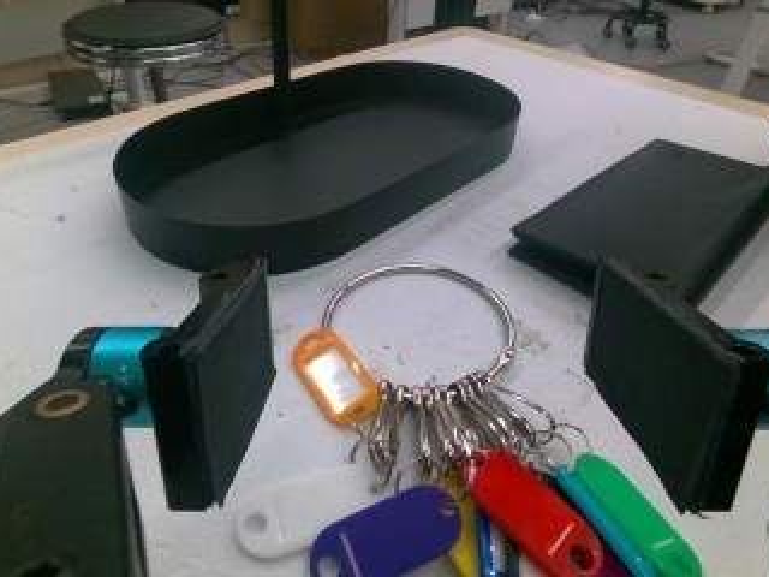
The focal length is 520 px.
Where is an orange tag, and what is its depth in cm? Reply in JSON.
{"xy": [340, 383], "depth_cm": 21.1}
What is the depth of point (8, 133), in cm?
177.2
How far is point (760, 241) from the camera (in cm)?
31.1
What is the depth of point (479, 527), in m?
0.158
